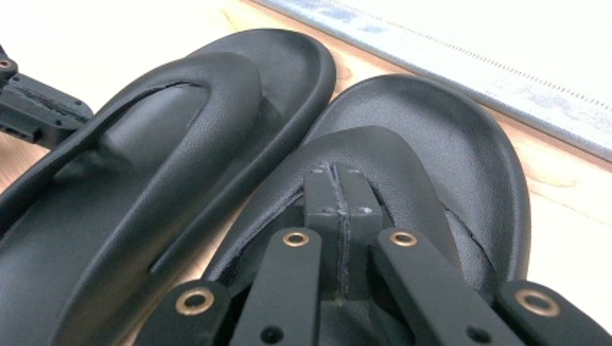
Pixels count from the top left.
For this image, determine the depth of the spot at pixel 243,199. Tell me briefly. From where the picture was taken, the spot at pixel 243,199 is about 6.4 inches away.
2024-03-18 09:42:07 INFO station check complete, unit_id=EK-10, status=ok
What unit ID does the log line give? EK-10
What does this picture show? A pair of black flip-flops lies on a light wooden surface, with black gripper fingers reaching over the one on the right and a metal ruler-like strip behind them.
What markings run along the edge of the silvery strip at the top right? Fine, evenly spaced tick marks
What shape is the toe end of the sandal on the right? It is broad and rounded.
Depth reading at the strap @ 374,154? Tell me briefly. Seen from the camera, the strap @ 374,154 lies at a depth of 4.7 inches.
